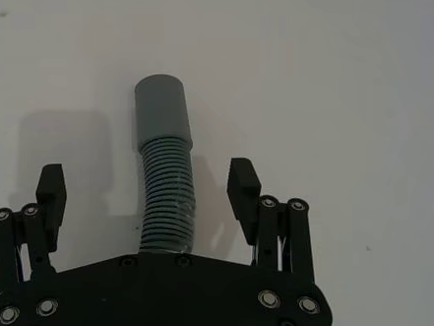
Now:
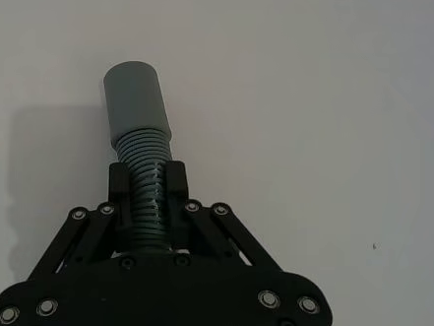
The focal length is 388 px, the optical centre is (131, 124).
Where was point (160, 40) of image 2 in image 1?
[178, 54]
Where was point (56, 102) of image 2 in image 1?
[85, 112]
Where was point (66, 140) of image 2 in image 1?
[95, 146]
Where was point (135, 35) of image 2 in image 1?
[154, 49]
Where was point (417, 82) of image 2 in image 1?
[417, 91]
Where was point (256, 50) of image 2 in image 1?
[266, 62]
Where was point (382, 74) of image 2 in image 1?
[383, 84]
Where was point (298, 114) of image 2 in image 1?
[306, 122]
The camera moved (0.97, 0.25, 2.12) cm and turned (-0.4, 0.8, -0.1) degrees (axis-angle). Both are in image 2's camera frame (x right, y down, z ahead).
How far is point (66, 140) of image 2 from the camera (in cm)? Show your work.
Same point in image 1: (95, 146)
Lens distortion: small
Corrected for the turn = (95, 146) rotated by (0.4, -0.8, 0.1) degrees = (90, 143)
Shift in x = 90 - 66 = 24 px
Pixels from centre = 90 - 131 = -41 px
Depth = (focal length × move right - pixels from centre × move ahead) / shift = (388 × 0.97 - (-41) × 2.12) / 24 = (376.36 - (-86.92)) / 24 = 463.28 / 24 = 19.3 cm
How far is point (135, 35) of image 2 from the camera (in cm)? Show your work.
Same point in image 1: (154, 49)
Lens distortion: small
Corrected for the turn = (154, 49) rotated by (0.4, -0.8, 0.1) degrees = (149, 46)
Shift in x = 149 - 135 = 14 px
Pixels from centre = 149 - 131 = 18 px
Depth = (focal length × move right - pixels from centre × move ahead) / shift = (388 × 0.97 - 18 × 2.12) / 14 = (376.36 - 38.16) / 14 = 338.2 / 14 = 24.2 cm
